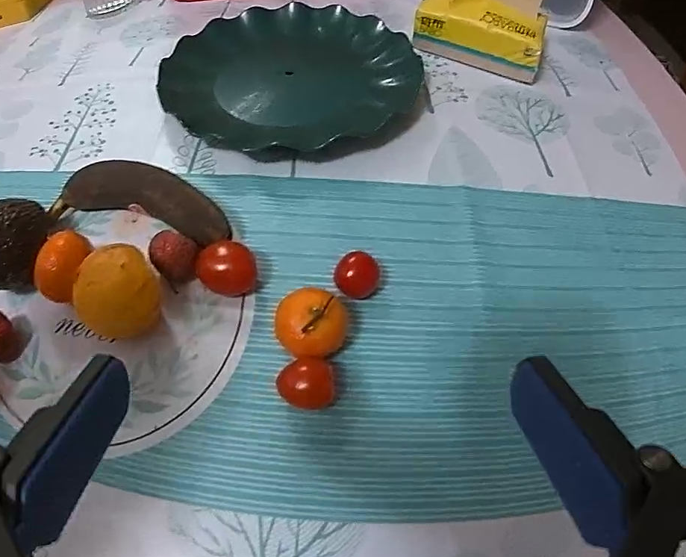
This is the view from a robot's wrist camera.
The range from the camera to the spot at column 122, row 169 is 0.286 m.
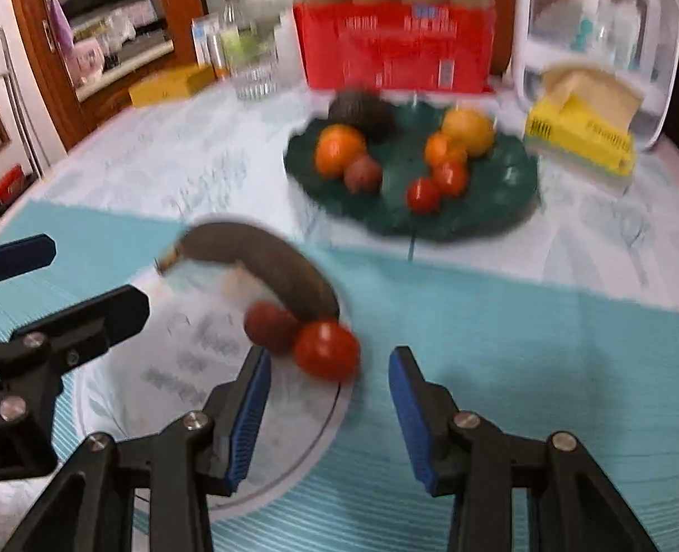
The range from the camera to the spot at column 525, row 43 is 0.328 m.
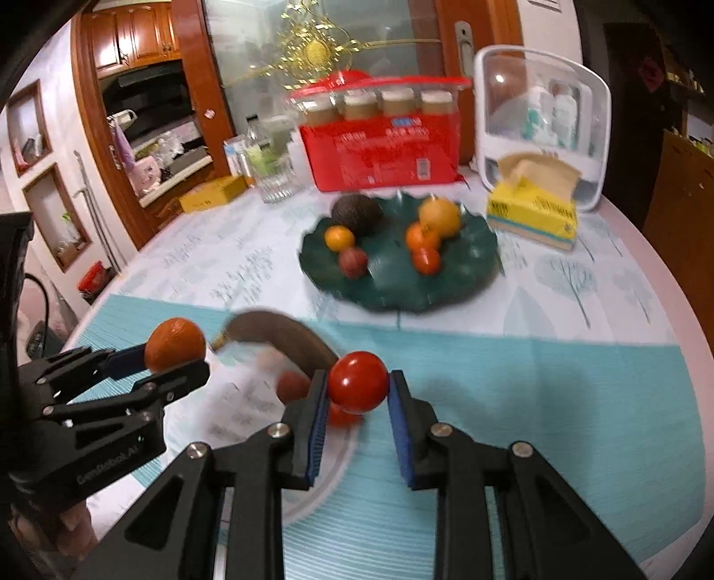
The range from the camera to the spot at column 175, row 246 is 0.489 m.
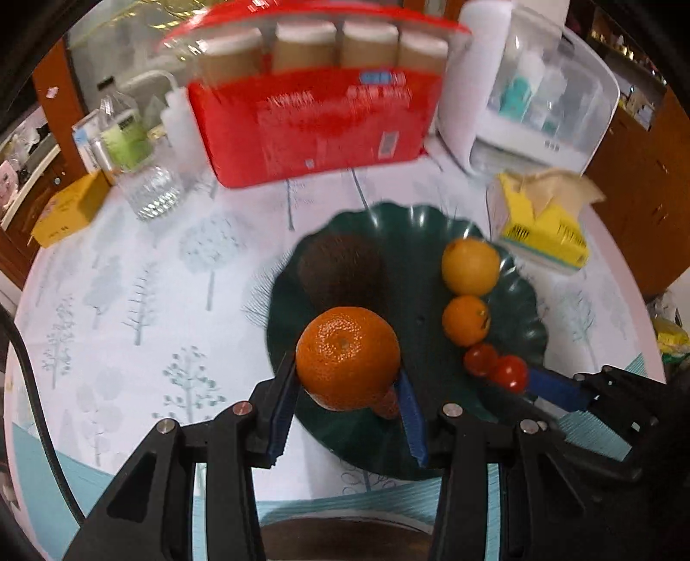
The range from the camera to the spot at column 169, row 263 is 0.239 m.
